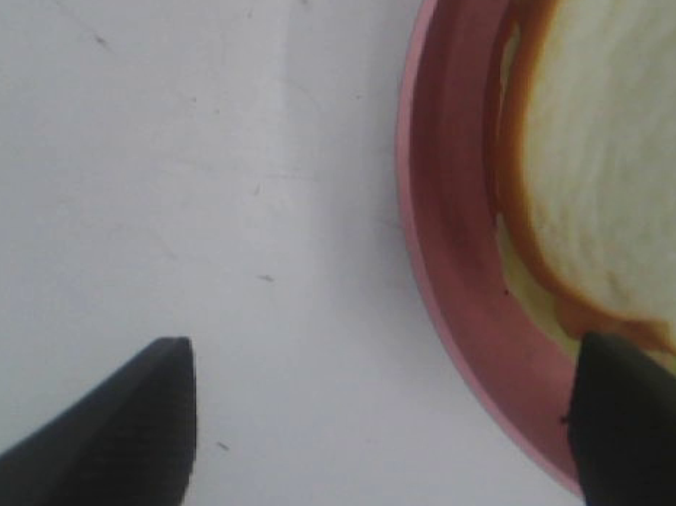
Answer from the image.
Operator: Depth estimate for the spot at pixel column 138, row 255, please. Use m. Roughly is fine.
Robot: 0.23 metres or so.
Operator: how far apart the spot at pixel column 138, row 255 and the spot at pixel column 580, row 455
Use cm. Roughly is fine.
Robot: Estimated: 15 centimetres.
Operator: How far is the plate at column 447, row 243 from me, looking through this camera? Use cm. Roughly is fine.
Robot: Somewhere near 20 centimetres.
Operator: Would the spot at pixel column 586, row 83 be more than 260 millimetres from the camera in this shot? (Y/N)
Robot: N.
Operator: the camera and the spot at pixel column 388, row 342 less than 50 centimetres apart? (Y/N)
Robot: Y.
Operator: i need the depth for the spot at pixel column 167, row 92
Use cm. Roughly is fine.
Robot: I'd say 22 centimetres.
